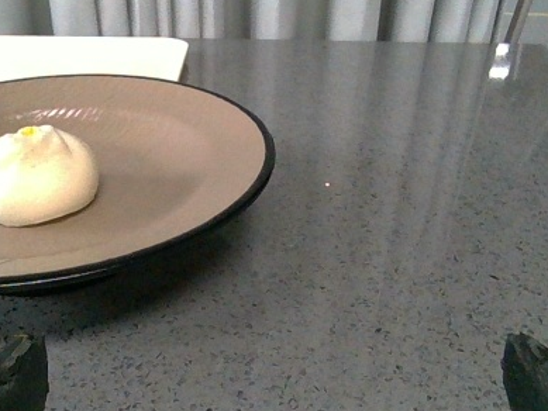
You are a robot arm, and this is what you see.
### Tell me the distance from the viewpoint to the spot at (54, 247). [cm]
around 23.9 centimeters

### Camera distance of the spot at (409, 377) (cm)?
around 20.9 centimeters

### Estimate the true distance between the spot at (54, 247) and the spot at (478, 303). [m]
around 0.187 meters

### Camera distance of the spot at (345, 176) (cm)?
around 35.8 centimeters

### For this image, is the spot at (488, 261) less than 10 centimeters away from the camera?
no

